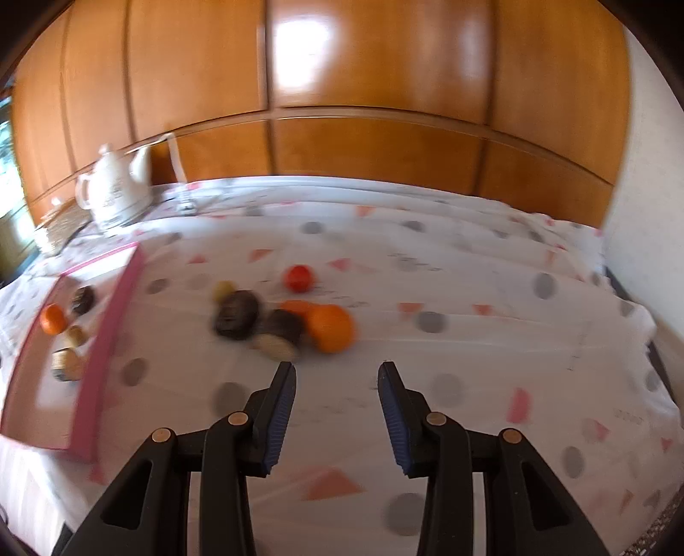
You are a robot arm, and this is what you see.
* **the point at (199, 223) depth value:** 352 mm
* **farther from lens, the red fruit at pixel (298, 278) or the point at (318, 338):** The red fruit at pixel (298, 278)
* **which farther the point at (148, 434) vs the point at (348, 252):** The point at (348, 252)
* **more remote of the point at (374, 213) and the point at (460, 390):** The point at (374, 213)
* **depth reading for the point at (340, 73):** 316 mm
